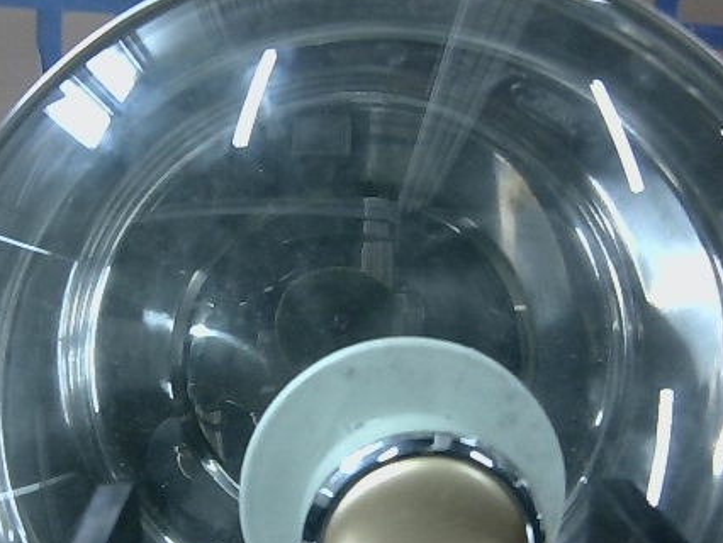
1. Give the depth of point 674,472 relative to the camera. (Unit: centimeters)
21.0 centimeters
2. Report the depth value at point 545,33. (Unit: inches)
7.3 inches
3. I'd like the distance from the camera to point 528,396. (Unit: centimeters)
13.5 centimeters
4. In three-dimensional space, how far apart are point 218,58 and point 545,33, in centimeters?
7.5 centimeters
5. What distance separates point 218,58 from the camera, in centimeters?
18.5 centimeters
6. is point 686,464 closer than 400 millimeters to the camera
yes
